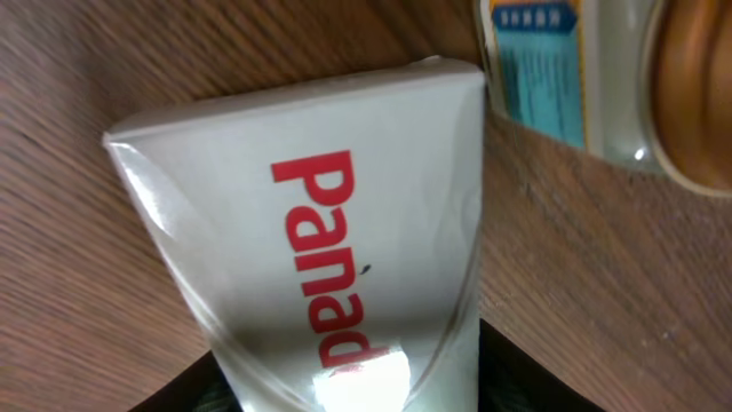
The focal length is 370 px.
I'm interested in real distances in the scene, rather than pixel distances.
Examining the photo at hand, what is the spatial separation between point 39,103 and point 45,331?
2.10 inches

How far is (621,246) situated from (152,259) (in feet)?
0.416

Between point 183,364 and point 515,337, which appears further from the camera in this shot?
point 515,337

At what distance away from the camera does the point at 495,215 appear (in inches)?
3.76

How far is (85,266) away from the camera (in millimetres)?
80

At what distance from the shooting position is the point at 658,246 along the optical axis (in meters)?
0.113

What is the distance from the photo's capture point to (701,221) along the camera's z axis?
112mm

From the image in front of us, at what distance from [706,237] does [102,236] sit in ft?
0.548

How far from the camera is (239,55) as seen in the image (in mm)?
69

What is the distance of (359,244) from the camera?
0.179 ft

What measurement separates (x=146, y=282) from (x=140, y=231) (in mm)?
13

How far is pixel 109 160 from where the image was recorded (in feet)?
0.236

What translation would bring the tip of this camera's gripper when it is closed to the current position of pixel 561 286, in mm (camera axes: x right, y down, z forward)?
(59, -10, 16)

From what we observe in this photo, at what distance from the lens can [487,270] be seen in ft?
0.337

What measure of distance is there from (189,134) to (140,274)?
0.052 metres

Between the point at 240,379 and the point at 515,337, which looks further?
the point at 515,337

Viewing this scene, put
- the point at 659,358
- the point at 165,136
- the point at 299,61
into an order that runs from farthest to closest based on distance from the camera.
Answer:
the point at 659,358 > the point at 299,61 > the point at 165,136

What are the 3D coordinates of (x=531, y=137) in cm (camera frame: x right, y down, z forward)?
(3.9, -1.6, 8.8)

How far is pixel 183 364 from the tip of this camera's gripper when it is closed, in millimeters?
48

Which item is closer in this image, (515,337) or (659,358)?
(515,337)

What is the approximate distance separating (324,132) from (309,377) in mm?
43

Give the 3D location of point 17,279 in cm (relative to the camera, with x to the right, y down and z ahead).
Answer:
(-7.5, 1.6, 7.9)

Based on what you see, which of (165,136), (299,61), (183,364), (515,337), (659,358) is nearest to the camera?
(165,136)

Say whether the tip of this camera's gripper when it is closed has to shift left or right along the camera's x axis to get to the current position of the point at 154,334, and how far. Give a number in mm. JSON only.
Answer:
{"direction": "left", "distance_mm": 51}

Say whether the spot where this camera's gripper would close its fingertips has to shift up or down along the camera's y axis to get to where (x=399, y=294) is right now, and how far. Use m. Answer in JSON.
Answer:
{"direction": "up", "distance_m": 0.020}

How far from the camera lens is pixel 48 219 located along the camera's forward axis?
7.5 centimetres

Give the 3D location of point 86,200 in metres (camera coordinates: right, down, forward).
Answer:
(-0.057, -0.001, 0.074)
